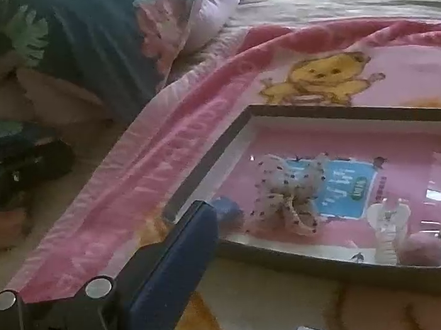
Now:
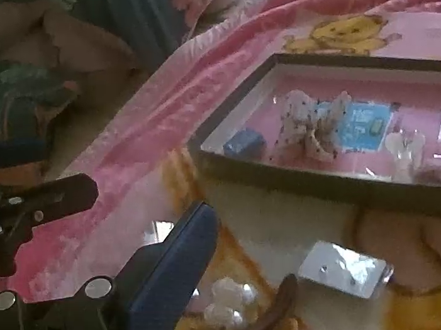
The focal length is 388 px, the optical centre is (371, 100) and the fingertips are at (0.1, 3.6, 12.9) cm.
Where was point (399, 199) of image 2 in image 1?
[385, 276]
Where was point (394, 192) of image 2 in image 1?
[379, 271]
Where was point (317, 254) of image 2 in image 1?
out of view
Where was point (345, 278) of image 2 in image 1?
out of view
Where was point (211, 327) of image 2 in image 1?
out of view
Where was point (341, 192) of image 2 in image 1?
[323, 269]
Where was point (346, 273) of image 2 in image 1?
out of view
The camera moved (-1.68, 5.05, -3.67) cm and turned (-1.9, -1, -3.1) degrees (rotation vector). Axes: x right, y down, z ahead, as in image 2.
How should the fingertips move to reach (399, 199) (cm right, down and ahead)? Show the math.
In image 1: (385, 276)
Lens distortion: too large to triangulate
Depth by eye ≈ 33.9 cm
Right of the camera ≈ 2.5 cm
Down from the camera ≈ 8.9 cm
From the fingertips = (right, down, depth) − fingertips = (2.5, 8.9, 33.9) − (0.1, 3.6, 12.9) = (2.4, 5.3, 21.0) cm
Between the fingers? no
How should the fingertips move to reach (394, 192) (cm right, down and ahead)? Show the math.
In image 1: (379, 271)
Lens distortion: too large to triangulate
Depth by eye ≈ 33.5 cm
Right of the camera ≈ 2.0 cm
Down from the camera ≈ 8.1 cm
From the fingertips = (right, down, depth) − fingertips = (2.0, 8.1, 33.5) − (0.1, 3.6, 12.9) = (1.9, 4.5, 20.6) cm
Between the fingers? no
